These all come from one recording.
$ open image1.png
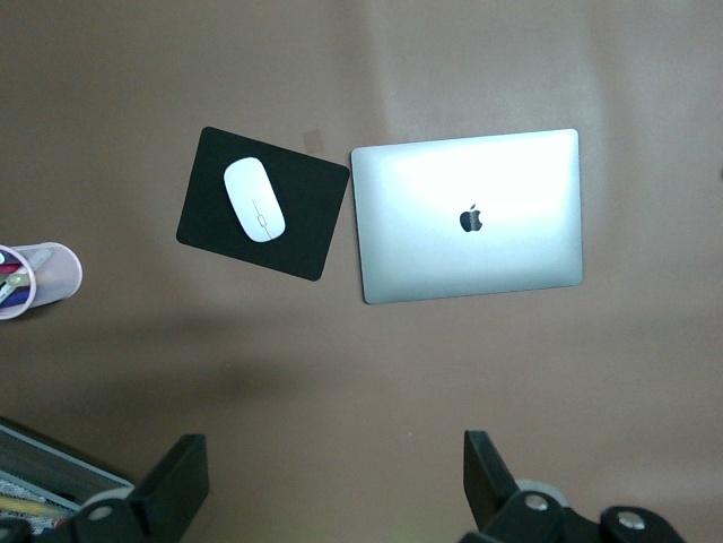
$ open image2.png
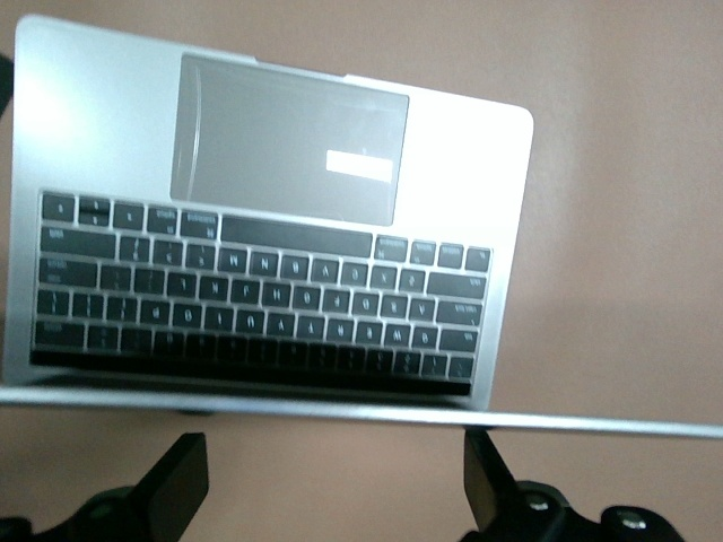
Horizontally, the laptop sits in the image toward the left.
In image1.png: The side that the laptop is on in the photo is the right.
